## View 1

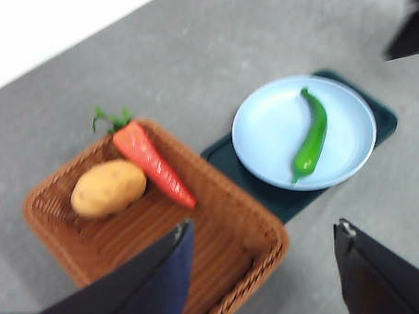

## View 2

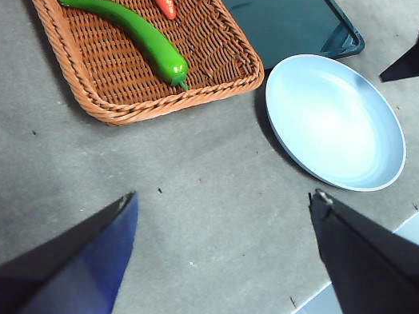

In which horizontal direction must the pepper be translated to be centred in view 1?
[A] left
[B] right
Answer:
[A]
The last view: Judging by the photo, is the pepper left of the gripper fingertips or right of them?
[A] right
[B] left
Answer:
[B]
